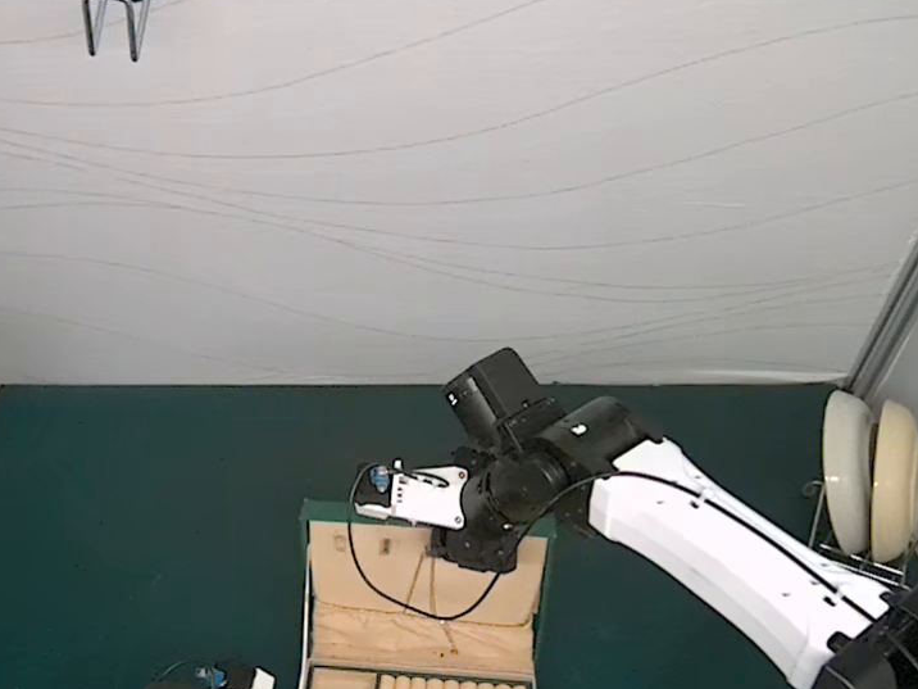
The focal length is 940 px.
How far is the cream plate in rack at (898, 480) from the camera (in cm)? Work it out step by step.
Edge pixels: (898, 402), (898, 558)
True size ≈ 16.3 cm
Size in pixels = 558 − 402 = 156 px
Distance = focal length × true size / size in pixels = 940 × 16.3 / 156 = 98.2 cm
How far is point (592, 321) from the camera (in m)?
1.210
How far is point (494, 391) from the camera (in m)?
0.686
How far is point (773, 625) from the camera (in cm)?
53.3
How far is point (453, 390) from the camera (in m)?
0.713
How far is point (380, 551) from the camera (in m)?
0.873
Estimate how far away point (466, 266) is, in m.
1.139
